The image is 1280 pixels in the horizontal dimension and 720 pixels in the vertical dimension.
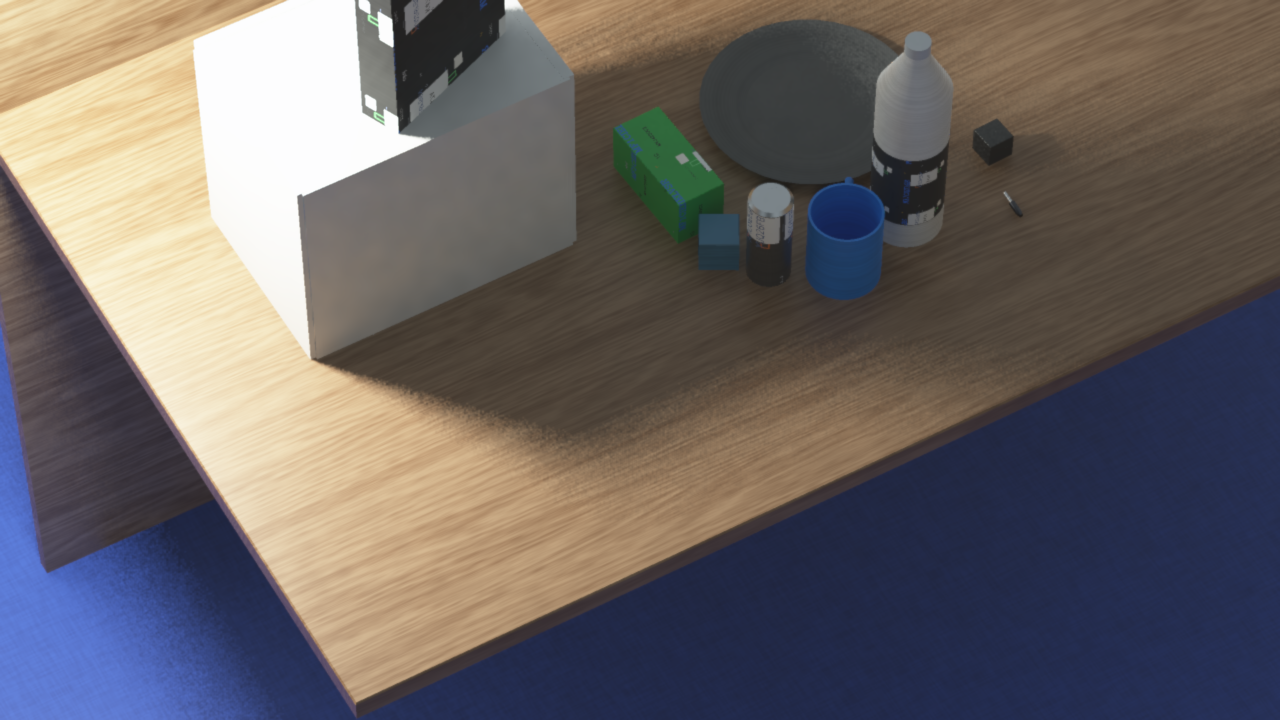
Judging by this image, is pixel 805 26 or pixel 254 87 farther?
pixel 805 26

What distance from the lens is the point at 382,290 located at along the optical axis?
5.370 metres

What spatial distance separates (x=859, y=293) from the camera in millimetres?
5450

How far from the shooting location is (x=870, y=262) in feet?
17.771

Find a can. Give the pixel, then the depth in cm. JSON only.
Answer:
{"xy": [769, 234], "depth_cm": 538.4}

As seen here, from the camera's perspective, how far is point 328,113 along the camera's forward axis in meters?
5.243

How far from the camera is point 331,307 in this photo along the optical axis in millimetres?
5341

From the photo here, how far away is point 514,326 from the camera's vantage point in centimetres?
542.8

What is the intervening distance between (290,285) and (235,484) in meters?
0.239

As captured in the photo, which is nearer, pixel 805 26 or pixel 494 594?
pixel 494 594

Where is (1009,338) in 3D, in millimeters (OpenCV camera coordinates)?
(427, -25, 5418)

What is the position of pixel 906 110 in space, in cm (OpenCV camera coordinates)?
(30.2, -28.3, 531.9)

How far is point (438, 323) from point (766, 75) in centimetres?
54.3

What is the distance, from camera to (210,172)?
5.452 metres

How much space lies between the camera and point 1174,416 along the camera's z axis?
6.510 metres

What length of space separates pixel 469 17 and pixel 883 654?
1.392 meters

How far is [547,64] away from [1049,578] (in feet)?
4.557

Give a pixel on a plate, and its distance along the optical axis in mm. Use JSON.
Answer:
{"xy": [796, 100], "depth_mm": 5640}
